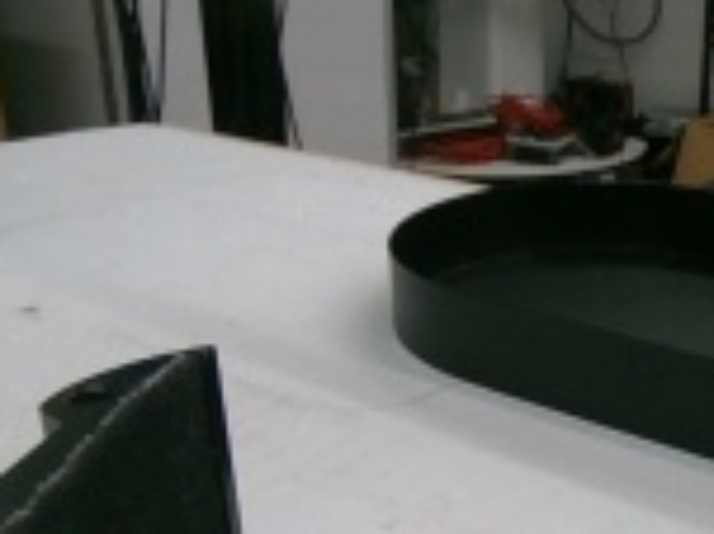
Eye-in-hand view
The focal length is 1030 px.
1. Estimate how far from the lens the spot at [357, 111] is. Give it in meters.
Estimated at 2.68 meters.
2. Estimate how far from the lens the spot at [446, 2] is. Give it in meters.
Estimated at 3.21 meters.
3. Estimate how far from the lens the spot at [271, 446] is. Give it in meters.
Estimated at 0.29 meters.
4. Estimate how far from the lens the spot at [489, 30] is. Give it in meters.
Estimated at 3.13 meters.
